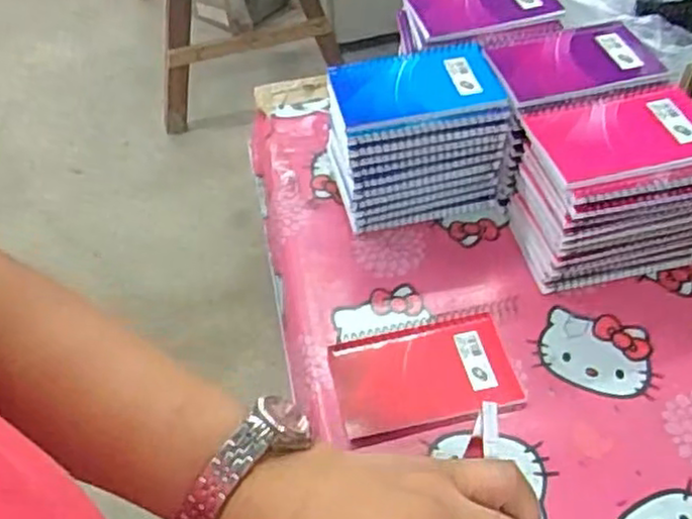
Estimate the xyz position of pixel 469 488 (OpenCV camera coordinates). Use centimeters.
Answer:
(4.9, 9.0, 27.8)

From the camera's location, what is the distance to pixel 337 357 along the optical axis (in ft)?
1.784

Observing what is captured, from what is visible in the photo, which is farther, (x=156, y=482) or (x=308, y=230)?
(x=308, y=230)

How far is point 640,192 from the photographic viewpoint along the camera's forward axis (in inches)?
19.64

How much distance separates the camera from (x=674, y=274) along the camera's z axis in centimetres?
57.6

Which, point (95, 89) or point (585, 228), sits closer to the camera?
point (585, 228)

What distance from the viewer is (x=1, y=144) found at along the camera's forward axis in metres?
1.887

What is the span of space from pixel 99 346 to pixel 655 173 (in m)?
0.392

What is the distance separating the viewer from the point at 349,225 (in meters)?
0.625

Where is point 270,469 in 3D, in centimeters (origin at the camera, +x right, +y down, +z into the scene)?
(-3.0, 8.4, 28.4)

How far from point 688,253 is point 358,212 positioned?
27.4 cm

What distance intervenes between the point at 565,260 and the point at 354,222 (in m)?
0.181

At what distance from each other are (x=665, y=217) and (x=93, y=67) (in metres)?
1.910

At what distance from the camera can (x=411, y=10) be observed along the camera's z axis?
64.0cm

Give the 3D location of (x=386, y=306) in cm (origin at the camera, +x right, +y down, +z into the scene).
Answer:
(3.3, 3.9, 58.0)

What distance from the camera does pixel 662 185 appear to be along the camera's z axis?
0.500 metres

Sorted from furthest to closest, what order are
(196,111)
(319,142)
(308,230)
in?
(196,111)
(319,142)
(308,230)

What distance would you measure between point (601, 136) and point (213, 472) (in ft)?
1.283

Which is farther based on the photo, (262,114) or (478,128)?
(262,114)

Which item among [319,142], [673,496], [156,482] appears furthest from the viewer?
[319,142]

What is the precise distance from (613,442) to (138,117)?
5.535ft

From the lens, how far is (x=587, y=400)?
515 millimetres

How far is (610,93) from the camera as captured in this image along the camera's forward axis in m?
0.561
